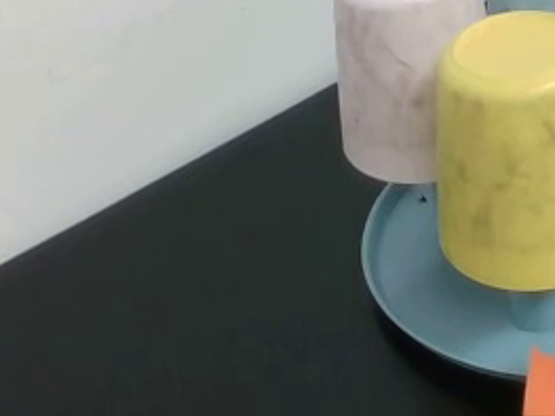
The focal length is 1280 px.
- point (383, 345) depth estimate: 56 centimetres
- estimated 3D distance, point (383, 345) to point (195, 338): 9 centimetres
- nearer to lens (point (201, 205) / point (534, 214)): Point (534, 214)
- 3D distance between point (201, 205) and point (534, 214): 24 centimetres
